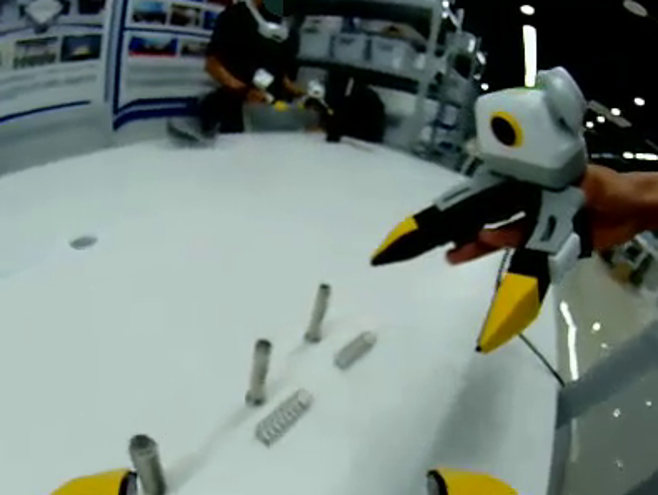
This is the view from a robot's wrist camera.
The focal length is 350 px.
Guess how far the spot at x=215, y=92 is from the lens. Use inches. Digits only.
95.7
So how far away from us is the spot at x=135, y=427 in this picture (inches)? Digits only.
7.6
Out of the spot at x=104, y=235 and the spot at x=174, y=419, which is closer in?
spot at x=174, y=419
What is the depth value of the spot at x=174, y=464 (inches)? Digits only.
7.0
At what distance from the camera does the spot at x=245, y=352 appear (inches)? Digits only.
11.4
What's the range from the camera to the spot at x=159, y=414 (inches)? Digits only.
8.3
